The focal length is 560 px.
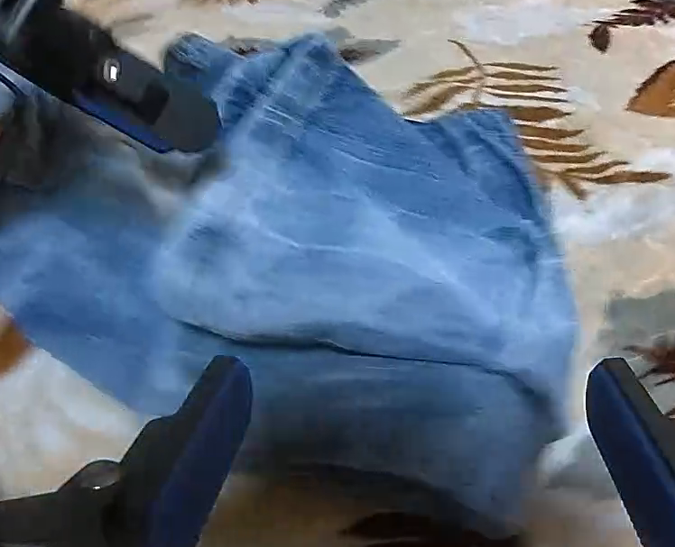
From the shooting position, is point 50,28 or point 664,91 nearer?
point 50,28

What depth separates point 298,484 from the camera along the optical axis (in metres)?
0.187

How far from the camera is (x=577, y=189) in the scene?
0.871 ft

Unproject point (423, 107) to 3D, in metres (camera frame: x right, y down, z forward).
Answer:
(0.053, -0.103, 0.333)

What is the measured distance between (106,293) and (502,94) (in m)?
0.266

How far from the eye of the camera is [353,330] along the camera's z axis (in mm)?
187

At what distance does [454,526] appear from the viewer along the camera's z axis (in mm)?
167

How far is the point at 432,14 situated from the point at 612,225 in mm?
279

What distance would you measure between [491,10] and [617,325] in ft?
1.105

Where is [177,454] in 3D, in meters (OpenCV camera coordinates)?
(-0.027, 0.031, 0.087)

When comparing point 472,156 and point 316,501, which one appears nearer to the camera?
point 316,501

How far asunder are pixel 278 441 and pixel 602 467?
112 millimetres

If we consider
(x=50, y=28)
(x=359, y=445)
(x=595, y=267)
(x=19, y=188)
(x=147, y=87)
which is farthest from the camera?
(x=19, y=188)

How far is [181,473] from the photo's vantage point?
8.6 centimetres

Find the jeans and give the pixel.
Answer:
[350,261]

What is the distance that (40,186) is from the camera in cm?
26.8

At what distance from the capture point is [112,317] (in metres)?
0.217

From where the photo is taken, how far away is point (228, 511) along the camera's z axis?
186mm
